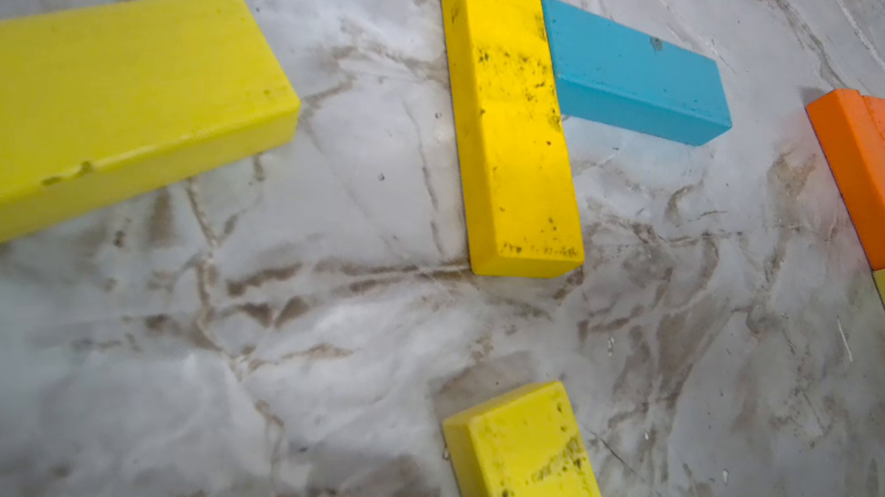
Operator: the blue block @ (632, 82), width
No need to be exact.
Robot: 0.03 m
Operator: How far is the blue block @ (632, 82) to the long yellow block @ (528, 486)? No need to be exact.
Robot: 0.13 m
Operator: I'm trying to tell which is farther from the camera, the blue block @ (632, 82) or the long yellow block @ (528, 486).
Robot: The blue block
